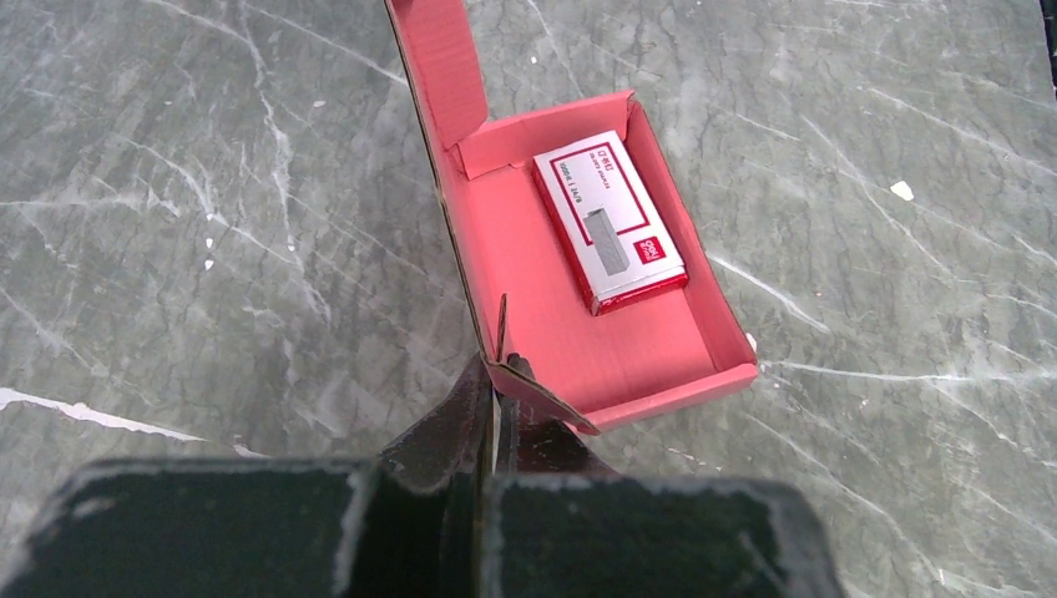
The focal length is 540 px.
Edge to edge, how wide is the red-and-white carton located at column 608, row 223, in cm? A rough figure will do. Maybe 4 cm.
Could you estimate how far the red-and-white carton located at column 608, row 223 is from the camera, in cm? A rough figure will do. That's 21 cm.
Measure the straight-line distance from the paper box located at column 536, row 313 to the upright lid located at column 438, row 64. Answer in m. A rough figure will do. Around 0.10 m.
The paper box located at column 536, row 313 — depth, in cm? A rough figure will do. The paper box located at column 536, row 313 sits about 22 cm away.
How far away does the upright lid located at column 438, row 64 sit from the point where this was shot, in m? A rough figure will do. Its depth is about 0.18 m.
